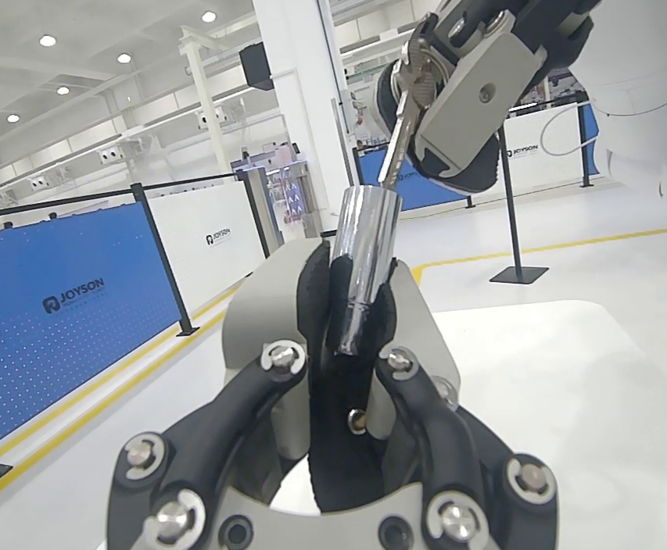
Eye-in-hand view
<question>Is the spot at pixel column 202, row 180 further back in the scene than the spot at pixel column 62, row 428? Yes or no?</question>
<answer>yes</answer>
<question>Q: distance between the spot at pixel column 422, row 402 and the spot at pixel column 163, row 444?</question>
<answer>0.06 m</answer>
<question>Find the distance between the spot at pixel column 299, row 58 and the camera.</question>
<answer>4.74 m</answer>
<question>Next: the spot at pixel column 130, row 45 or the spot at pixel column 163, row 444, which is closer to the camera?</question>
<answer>the spot at pixel column 163, row 444</answer>
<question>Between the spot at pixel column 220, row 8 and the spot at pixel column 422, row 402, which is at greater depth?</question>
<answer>the spot at pixel column 220, row 8</answer>
